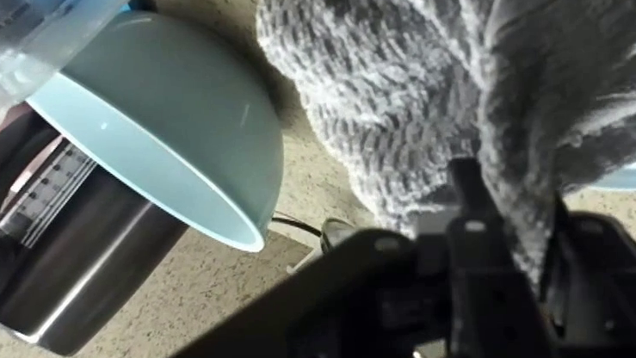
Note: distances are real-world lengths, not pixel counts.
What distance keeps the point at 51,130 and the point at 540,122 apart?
487 millimetres

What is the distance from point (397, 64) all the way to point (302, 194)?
0.48 meters

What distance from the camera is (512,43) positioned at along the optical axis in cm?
13.2

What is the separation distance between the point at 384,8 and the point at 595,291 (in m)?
0.09

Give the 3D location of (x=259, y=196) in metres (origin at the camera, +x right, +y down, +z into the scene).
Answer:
(-0.037, 0.011, 0.419)

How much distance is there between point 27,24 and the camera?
0.31m

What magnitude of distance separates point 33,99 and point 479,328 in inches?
18.54

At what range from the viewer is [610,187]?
290 millimetres

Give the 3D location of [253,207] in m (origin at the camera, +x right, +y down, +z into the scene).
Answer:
(-0.040, 0.018, 0.410)

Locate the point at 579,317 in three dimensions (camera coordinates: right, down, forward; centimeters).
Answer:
(5.0, 2.7, 11.9)

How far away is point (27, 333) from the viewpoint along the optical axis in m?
0.56

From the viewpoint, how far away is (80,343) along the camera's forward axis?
0.60 metres

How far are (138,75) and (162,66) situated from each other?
0.02 m

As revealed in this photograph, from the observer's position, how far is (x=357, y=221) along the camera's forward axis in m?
0.62

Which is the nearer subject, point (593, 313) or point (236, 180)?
point (593, 313)

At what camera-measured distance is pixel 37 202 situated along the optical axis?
0.56m

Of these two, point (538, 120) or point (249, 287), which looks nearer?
point (538, 120)

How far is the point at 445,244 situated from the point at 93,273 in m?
0.52

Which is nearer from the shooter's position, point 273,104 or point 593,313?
point 593,313

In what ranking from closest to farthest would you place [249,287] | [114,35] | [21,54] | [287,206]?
[21,54]
[114,35]
[287,206]
[249,287]

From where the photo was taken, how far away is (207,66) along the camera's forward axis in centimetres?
40.8

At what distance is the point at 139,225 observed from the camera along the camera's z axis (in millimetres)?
608

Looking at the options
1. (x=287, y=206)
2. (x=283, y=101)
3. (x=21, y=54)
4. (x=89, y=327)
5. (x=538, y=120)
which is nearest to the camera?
(x=538, y=120)
